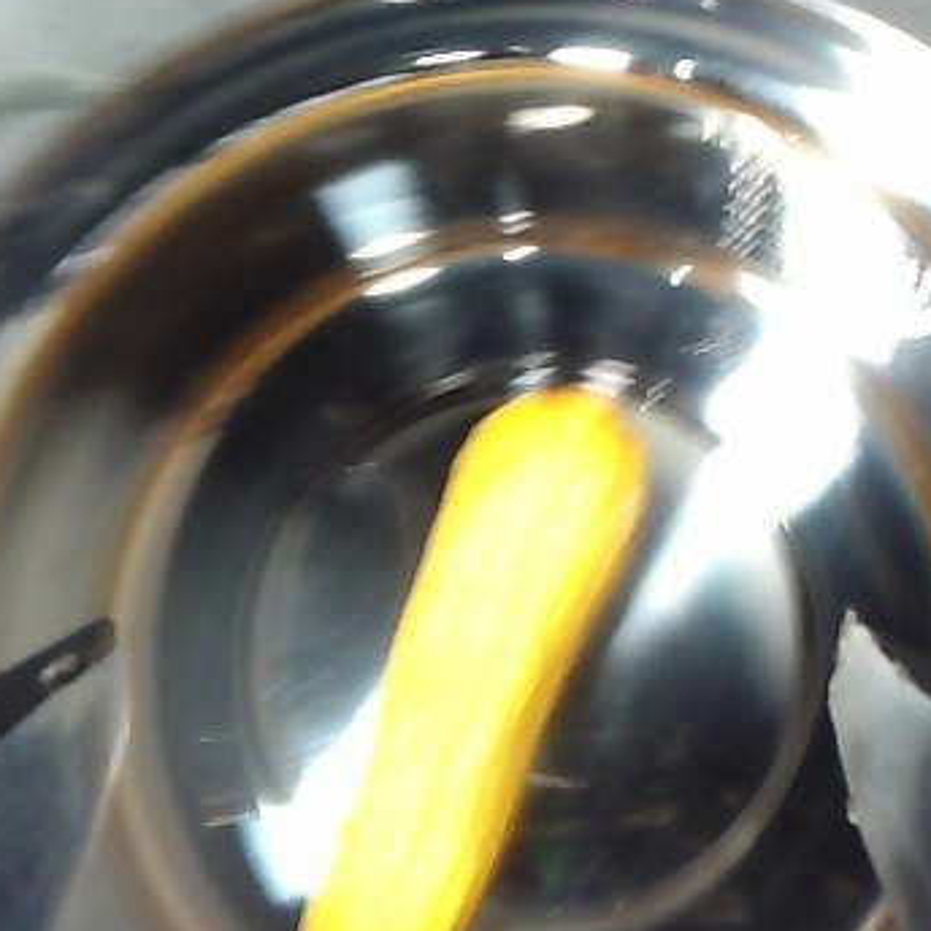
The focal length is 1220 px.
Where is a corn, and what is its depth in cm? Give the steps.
Pixel: (529, 542)
Edges: (380, 688), (536, 741)
Span in pixels = √((536 − 380)² + (741 − 688)²) = 165 px
True span ≈ 3.3 cm
Distance from the camera = focal length × true span ÷ span in pixels = 1220 × 3.3 ÷ 165 = 24.4 cm
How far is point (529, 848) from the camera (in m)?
0.283
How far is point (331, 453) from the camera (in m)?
0.296
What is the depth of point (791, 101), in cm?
23.7
